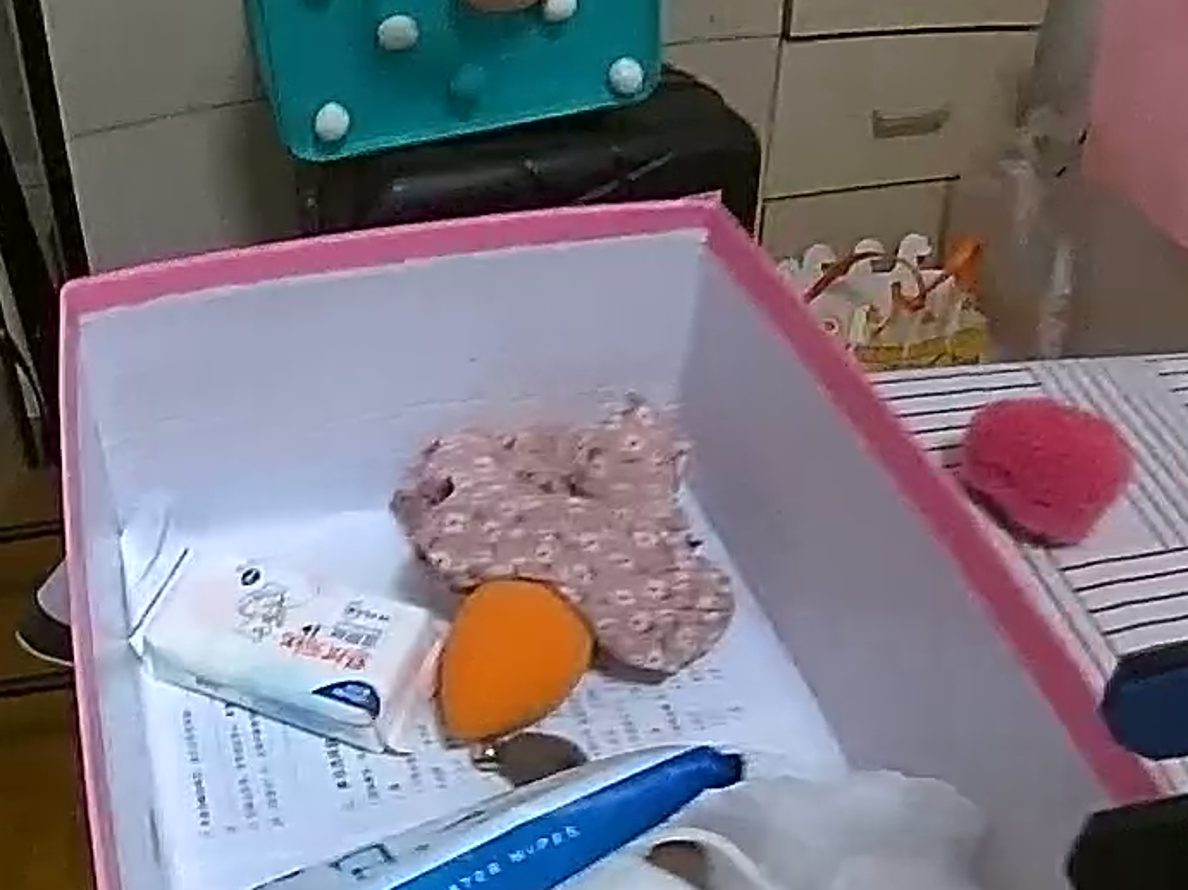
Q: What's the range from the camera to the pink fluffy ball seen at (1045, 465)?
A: 41.9 cm
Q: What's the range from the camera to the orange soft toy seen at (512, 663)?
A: 36.0 cm
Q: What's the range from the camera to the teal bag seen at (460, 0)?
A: 82.5 cm
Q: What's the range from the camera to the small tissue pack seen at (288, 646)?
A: 37.1 cm
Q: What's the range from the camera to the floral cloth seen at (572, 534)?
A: 37.3 cm
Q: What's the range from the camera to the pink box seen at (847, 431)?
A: 33.1 cm
